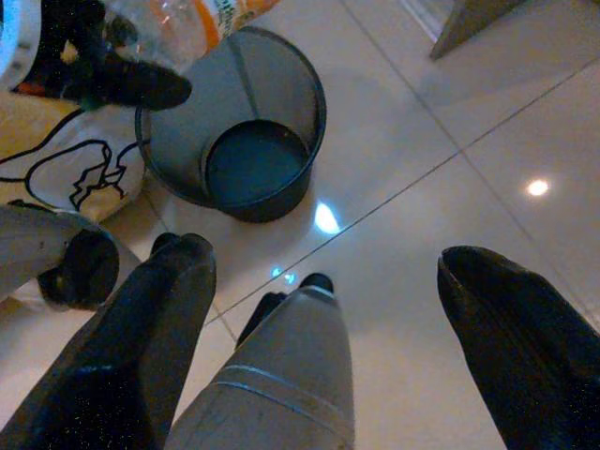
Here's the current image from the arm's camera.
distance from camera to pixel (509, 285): 7.4 cm
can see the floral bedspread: No
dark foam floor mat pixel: Not in frame
